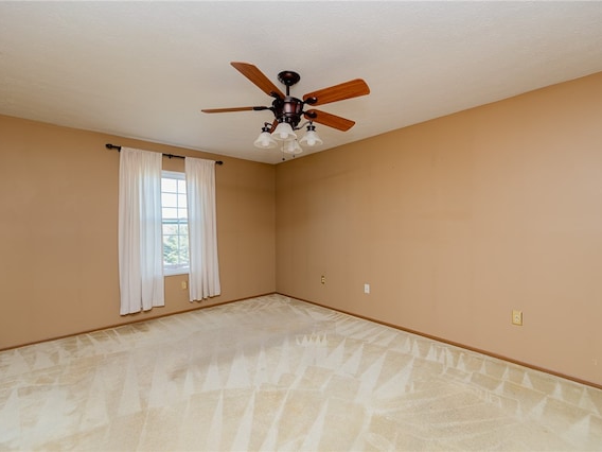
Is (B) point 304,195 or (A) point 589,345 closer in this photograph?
(A) point 589,345

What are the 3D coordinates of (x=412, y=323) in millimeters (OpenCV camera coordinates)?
(1307, 1130, 3430)

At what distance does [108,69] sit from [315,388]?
2.87 meters

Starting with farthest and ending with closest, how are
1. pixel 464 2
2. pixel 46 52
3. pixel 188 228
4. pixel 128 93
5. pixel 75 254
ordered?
pixel 188 228 > pixel 75 254 > pixel 128 93 > pixel 46 52 > pixel 464 2

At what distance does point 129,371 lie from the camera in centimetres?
264

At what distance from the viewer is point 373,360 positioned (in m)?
2.76

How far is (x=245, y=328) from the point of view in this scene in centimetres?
370

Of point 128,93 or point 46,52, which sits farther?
point 128,93

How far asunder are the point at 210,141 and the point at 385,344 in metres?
3.35

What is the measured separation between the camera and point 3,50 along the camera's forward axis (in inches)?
80.8

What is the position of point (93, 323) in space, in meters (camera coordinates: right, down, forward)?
(-2.50, 1.17, 3.70)

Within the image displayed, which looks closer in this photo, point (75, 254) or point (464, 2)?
point (464, 2)

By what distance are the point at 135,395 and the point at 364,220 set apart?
9.85 feet

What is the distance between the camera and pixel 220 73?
7.58ft

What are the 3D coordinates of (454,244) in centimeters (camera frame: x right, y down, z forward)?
(162, 20, 308)

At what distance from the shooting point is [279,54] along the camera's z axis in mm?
2048

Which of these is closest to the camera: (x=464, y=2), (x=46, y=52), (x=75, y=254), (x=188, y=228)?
(x=464, y=2)

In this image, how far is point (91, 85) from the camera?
254 cm

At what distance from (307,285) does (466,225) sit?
2632 mm

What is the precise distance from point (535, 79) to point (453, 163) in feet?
3.15

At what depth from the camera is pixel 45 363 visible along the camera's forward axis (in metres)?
2.85

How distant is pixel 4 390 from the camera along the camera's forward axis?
7.76 feet

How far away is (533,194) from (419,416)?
6.82 ft
